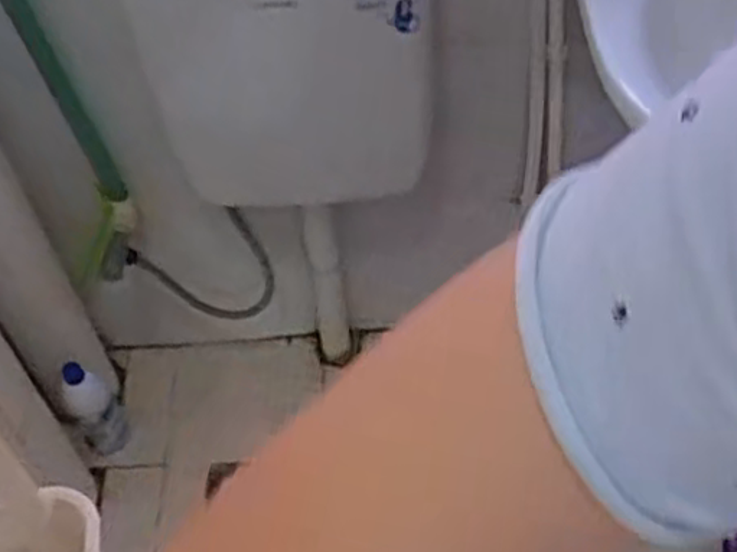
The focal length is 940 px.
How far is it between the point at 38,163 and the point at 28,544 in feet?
2.649

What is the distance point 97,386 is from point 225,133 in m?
0.444

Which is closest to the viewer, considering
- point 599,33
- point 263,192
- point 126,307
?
point 599,33

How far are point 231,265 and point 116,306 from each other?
0.218 meters

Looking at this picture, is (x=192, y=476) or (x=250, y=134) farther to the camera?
(x=192, y=476)

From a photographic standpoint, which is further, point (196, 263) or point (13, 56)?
point (196, 263)

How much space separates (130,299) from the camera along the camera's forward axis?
144.8 centimetres

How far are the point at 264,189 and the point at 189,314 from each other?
348 mm

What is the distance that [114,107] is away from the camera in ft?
3.766

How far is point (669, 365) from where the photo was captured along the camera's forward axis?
0.594 feet

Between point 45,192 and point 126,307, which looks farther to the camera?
point 126,307

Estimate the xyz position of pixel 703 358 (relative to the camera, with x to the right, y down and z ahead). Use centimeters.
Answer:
(6.5, 1.6, 17.8)

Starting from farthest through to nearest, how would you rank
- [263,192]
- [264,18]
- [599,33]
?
[263,192] → [599,33] → [264,18]

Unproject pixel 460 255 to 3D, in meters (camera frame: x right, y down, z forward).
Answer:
(0.140, -0.030, 1.406)

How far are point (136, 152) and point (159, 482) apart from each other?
555 millimetres

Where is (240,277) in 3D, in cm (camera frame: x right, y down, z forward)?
(-18.6, 0.2, 138.1)

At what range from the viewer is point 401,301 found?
1480 millimetres

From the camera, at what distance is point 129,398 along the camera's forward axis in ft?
5.168

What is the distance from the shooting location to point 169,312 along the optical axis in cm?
148.1

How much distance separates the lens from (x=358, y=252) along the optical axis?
1367mm

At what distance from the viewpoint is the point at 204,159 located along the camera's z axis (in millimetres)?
1178

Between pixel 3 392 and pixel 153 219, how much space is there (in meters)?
0.283

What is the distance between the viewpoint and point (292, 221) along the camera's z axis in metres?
1.284
